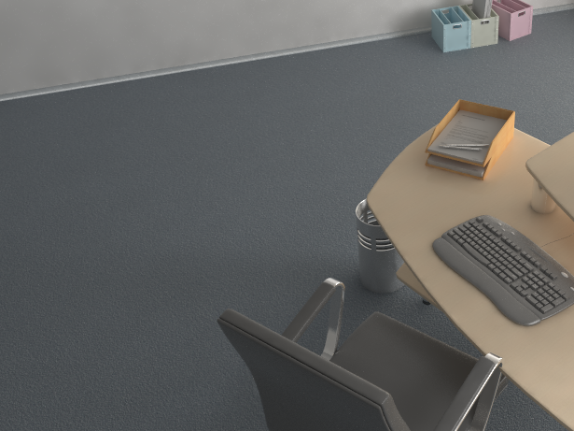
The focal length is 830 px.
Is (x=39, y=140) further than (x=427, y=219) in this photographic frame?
Yes

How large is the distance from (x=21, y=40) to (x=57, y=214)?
142cm

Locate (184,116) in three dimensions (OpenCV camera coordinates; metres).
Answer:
(-0.60, -0.58, 4.90)

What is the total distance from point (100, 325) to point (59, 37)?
2.25 meters

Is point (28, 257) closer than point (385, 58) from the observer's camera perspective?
Yes

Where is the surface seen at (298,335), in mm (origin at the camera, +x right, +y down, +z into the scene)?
(33, 340, 2392)

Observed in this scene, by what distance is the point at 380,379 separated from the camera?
8.18ft

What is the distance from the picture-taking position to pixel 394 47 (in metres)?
5.33

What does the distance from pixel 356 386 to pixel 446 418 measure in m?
0.40

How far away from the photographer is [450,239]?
2.63 meters

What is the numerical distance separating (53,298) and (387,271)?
1.48m

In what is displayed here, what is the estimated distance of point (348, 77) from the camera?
508 cm

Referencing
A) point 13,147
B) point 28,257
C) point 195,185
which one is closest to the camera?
point 28,257

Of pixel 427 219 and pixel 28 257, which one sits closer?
pixel 427 219

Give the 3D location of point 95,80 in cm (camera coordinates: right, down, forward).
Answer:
(-121, -85, 531)

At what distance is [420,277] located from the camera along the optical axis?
2.54 meters

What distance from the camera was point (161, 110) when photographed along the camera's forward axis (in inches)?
196

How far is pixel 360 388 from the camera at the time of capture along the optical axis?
71.9 inches

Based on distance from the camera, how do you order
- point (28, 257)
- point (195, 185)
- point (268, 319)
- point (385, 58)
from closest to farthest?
1. point (268, 319)
2. point (28, 257)
3. point (195, 185)
4. point (385, 58)

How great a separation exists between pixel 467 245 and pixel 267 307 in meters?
1.21

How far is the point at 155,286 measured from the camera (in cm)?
375

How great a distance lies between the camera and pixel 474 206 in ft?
9.13

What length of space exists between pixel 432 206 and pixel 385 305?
0.80 meters
